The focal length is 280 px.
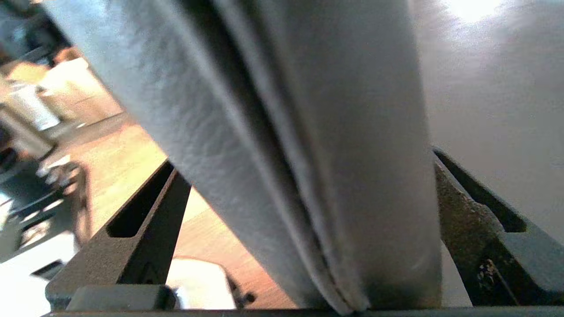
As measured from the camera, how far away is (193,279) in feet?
1.83

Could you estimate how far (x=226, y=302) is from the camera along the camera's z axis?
50.6 cm
